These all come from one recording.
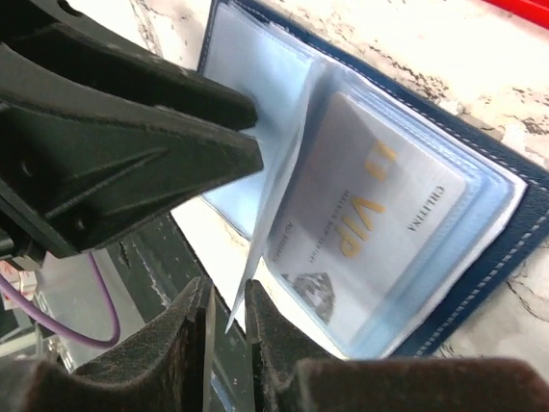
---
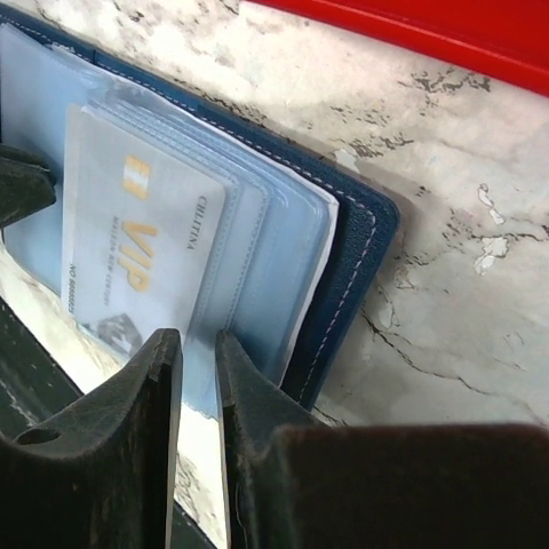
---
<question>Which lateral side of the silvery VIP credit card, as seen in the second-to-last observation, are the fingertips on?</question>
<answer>Left.</answer>
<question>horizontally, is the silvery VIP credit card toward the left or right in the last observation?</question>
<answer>Left.</answer>
